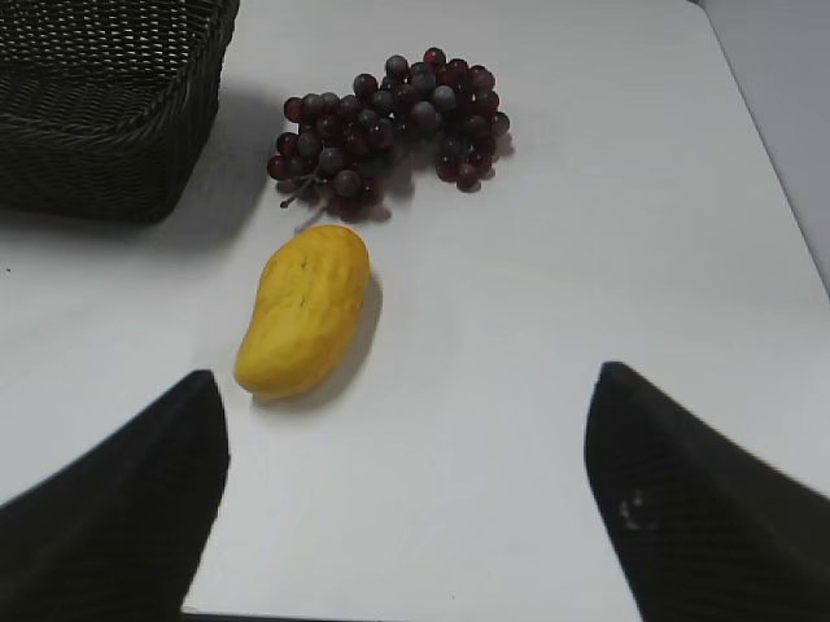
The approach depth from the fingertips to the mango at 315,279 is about 23 centimetres.
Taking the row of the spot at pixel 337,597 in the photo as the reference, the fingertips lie above it.
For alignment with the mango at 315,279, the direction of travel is left.
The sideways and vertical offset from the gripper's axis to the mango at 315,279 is 5 centimetres to the left and 7 centimetres down.
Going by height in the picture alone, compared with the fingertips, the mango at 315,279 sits higher.
